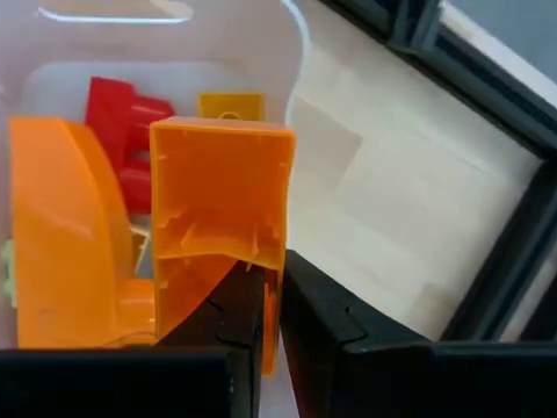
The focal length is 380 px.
In this image, the depth of the surface at (x=129, y=70) is roughly 20 cm.
The range from the camera to the surface at (x=116, y=89) is 17 cm.
The surface at (x=328, y=339) and the surface at (x=116, y=89) sit about 15 cm from each other.
Of the surface at (x=316, y=229) and the surface at (x=101, y=321), the camera is closer to the surface at (x=101, y=321).
As far as I can tell, the surface at (x=134, y=53) is 20 cm from the camera.
Of the surface at (x=328, y=339) and the surface at (x=457, y=98), the more distant from the viewpoint is the surface at (x=457, y=98).
